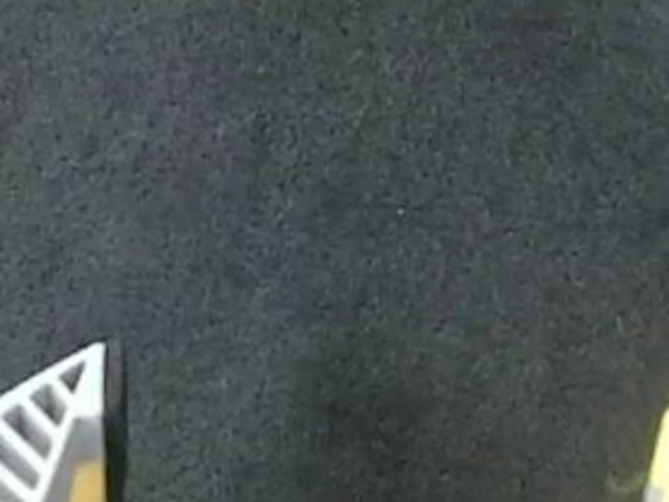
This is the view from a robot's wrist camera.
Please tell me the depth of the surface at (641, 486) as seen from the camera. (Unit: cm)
17.4
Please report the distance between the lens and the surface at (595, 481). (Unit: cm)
17.4
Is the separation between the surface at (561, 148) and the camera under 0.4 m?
yes
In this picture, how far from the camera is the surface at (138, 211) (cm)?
17.9
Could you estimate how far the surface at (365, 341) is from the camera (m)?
0.176
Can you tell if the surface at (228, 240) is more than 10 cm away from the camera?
yes
